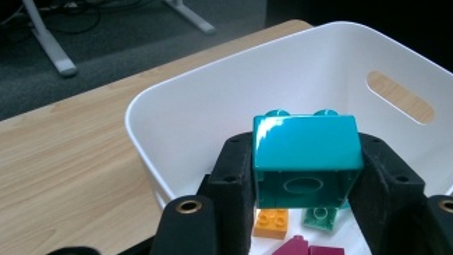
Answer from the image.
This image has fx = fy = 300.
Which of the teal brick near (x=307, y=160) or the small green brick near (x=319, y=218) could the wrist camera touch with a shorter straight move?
the teal brick
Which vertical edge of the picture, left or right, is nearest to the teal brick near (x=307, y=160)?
right
